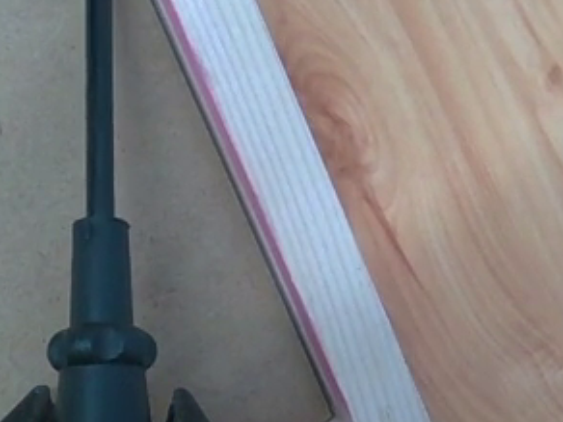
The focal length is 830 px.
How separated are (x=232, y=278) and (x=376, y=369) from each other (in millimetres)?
34

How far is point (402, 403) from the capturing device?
16.6 centimetres

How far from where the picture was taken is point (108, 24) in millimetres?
145

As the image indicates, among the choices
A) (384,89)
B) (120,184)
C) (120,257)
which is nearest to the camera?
(120,257)

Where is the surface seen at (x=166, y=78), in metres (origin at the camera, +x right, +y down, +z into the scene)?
(-0.022, -0.024, 0.155)

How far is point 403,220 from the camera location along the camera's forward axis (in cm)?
17.9

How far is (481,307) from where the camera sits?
18.3cm

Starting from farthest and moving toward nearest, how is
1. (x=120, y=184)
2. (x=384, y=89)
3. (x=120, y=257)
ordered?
1. (x=384, y=89)
2. (x=120, y=184)
3. (x=120, y=257)

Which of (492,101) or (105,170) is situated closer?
(105,170)

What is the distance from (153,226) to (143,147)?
1.5cm

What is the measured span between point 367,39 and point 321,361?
0.066 meters

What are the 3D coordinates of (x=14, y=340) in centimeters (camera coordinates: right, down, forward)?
(-4.8, 2.3, 14.3)

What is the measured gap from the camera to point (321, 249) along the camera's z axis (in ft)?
0.524

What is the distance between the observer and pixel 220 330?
155mm

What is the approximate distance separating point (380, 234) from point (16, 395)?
8.1 cm

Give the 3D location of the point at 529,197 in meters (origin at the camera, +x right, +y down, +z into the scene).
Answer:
(0.051, -0.002, 0.187)

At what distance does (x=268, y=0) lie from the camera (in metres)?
0.171

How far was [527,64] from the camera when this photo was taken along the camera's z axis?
7.40 inches

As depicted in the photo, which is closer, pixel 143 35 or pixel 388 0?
pixel 143 35

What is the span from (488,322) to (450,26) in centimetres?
6.2

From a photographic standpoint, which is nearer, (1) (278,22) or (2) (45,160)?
(2) (45,160)

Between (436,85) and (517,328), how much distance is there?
2.14 inches

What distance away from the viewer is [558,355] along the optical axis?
18.8 centimetres
